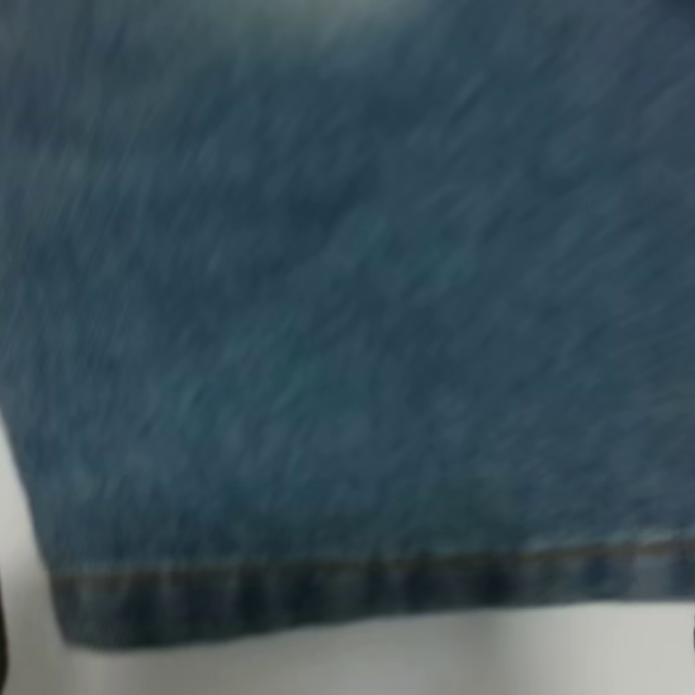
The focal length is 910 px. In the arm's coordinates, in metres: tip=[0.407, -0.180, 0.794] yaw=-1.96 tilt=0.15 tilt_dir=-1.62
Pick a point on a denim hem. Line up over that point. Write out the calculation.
Denim hem: pixel (168, 606)
Going straight down, the gripper lands at: (297, 409)
Error right in the picture ≈ -0.028 m
Error up in the picture ≈ -0.041 m
Picture right, in the arm's axes = (cos(yaw), sin(yaw)) = (cos(-1.96), sin(-1.96)) = (-0.379, -0.925)
Picture up, in the arm's axes = (-sin(yaw), cos(yaw)) = (0.925, -0.379)
Move = error right × picture right + error up × picture up = -0.028 × (-0.379, -0.925) + (-0.041) × (0.925, -0.379) = (-0.027, 0.041) m
Target = tip + move = (0.407, -0.180) + (-0.027, 0.041) = (0.380, -0.139) m
Length of the move = √((-0.027)² + 0.041²) = 0.049 m
Already lined up (within 0.02 m)? 0.049 ≥ 0.02, so no
